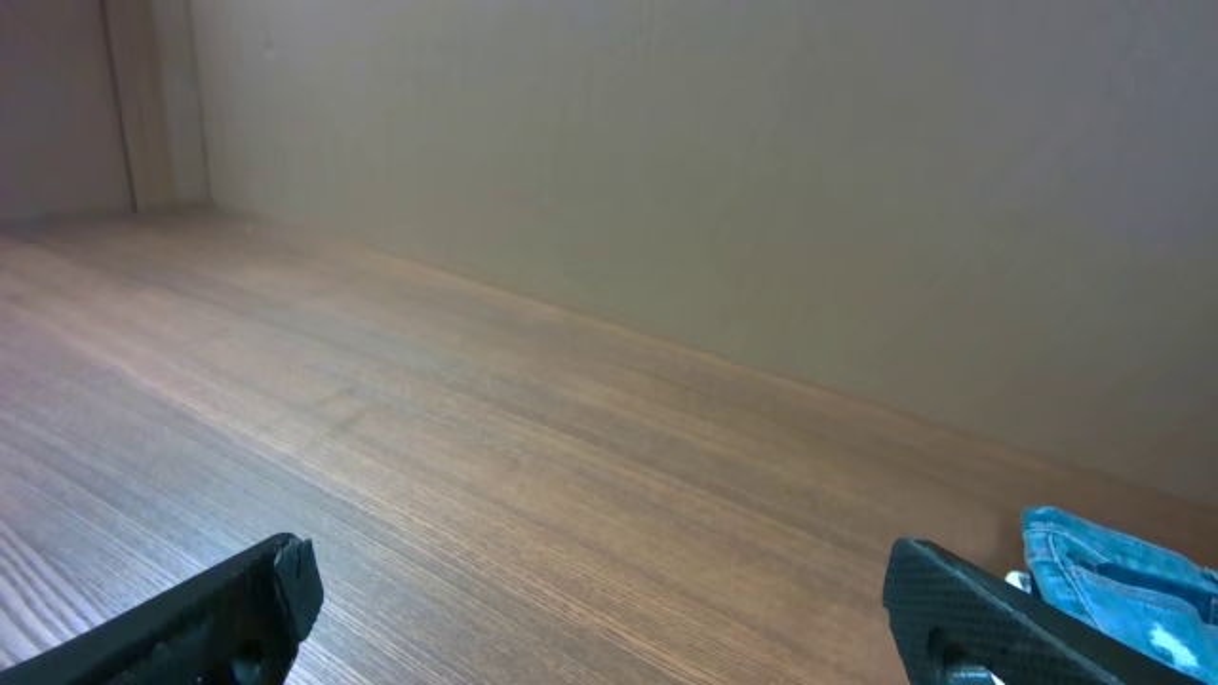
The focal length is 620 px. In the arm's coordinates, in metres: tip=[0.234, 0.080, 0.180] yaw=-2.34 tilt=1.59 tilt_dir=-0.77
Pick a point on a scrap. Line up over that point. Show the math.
Scrap: pixel (1116, 569)
Going straight down, the gripper lands: below the image
Error right in the image ≈ 0.319 m
Error up in the image ≈ 0.203 m
Image right, in the arm's axes = (cos(yaw), sin(yaw)) = (cos(-2.34), sin(-2.34)) = (-0.696, -0.718)
Image up, in the arm's axes = (-sin(yaw), cos(yaw)) = (0.718, -0.696)
Move = error right × image right + error up × image up = 0.319 × (-0.696, -0.718) + 0.203 × (0.718, -0.696) = (-0.076, -0.370) m
New position = tip + move = (0.234, 0.080) + (-0.076, -0.370) = (0.158, -0.290) m
Length of the move = √((-0.076)² + (-0.370)²) = 0.378 m
Lined up to begin with (within 0.02 m)? 0.378 ≥ 0.02, so no
